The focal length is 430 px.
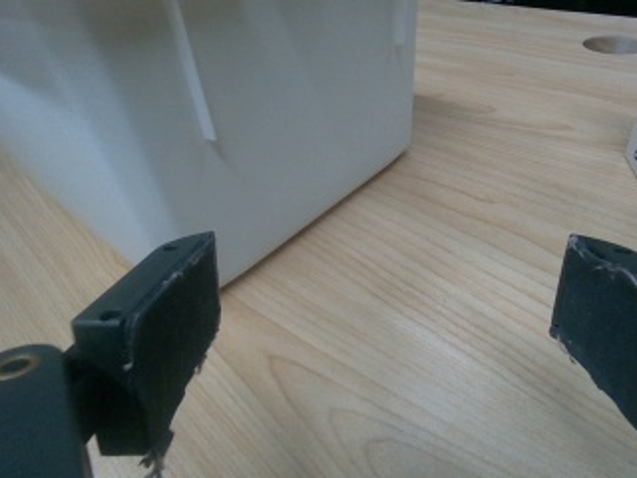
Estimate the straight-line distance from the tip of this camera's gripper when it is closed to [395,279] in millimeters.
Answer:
68

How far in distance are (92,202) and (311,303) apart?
0.10 metres

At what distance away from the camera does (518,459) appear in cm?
11.9

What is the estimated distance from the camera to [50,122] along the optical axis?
15.1 centimetres

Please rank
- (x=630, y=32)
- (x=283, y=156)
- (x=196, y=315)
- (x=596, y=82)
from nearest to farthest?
(x=196, y=315), (x=283, y=156), (x=596, y=82), (x=630, y=32)

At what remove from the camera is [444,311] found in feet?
0.53

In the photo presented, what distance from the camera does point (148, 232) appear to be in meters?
0.16

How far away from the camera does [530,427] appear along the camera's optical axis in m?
0.12

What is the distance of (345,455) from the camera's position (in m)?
0.13

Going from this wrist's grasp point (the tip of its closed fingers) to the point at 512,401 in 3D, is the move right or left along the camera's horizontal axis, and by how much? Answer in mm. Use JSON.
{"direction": "right", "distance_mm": 45}

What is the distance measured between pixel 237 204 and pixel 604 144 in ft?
0.68

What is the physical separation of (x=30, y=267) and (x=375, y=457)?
0.596 ft

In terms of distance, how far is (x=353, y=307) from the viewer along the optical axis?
6.63 inches

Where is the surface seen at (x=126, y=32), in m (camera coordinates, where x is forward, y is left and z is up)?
(0.116, 0.050, 0.054)

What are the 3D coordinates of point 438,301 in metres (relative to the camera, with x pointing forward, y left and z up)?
(0.165, -0.047, -0.024)

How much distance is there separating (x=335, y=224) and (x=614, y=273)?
14.3 centimetres

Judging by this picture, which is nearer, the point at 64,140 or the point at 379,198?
the point at 64,140

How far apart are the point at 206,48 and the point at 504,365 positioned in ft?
0.46

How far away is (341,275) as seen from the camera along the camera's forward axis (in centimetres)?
18.2

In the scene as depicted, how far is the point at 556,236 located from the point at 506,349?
0.224 feet

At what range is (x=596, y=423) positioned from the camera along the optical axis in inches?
4.84

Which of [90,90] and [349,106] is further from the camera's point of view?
[349,106]

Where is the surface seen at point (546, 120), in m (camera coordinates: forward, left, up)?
(0.263, -0.144, 0.075)

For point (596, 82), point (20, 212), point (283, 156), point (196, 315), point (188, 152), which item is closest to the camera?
point (196, 315)

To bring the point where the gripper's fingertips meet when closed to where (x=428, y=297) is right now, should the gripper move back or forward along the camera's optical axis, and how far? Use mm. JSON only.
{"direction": "forward", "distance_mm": 55}

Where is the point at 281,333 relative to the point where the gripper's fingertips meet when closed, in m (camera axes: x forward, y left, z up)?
(0.052, 0.029, -0.029)

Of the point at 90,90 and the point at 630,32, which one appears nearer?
the point at 90,90
